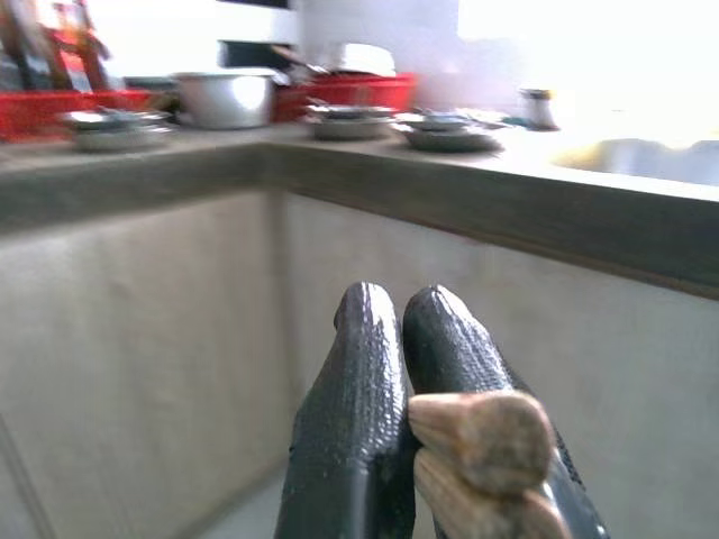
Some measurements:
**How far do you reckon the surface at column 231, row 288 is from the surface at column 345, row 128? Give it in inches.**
14.0 inches.

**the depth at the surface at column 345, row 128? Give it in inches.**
30.7 inches.

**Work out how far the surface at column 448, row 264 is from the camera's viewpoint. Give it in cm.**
59.8 centimetres.

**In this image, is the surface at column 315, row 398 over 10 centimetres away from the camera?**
No.

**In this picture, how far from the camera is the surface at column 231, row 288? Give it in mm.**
847 millimetres.

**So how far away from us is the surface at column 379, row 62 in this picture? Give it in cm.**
103.1 centimetres.

